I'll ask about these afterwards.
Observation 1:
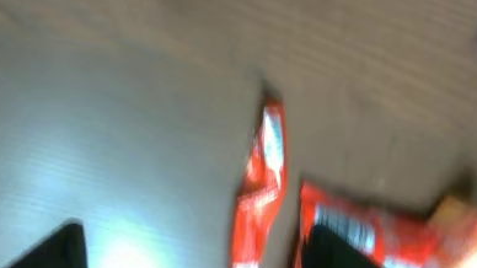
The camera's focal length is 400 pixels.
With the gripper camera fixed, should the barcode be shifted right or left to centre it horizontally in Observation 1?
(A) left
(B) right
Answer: A
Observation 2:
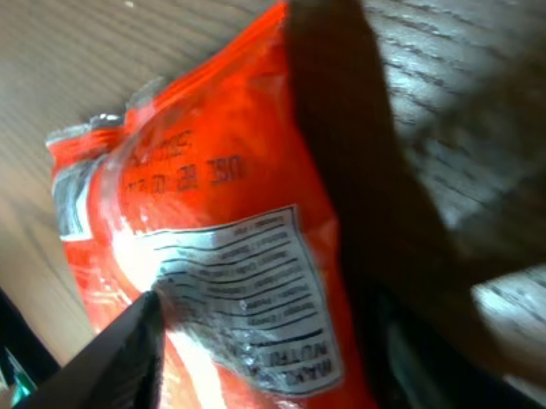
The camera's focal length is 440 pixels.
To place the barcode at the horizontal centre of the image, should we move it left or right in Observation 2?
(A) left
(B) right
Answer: B
